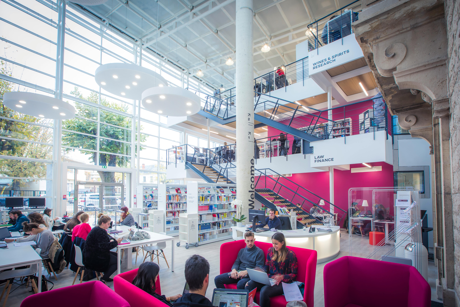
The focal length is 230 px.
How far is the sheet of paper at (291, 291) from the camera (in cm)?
294.3
